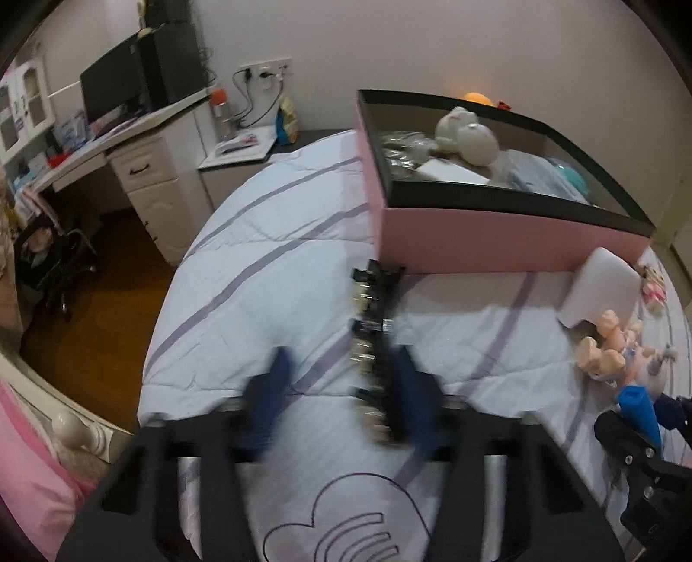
[INFO] extra depth of point (448, 138) over point (281, 316) (inches): 3.9
[INFO] which nearer point (149, 273) vs point (342, 409): point (342, 409)
[INFO] measured depth of point (339, 113) (inches): 42.3
[INFO] distance camera to point (278, 172) (inches): 9.1
[INFO] measured depth of point (510, 340) (inches): 4.7
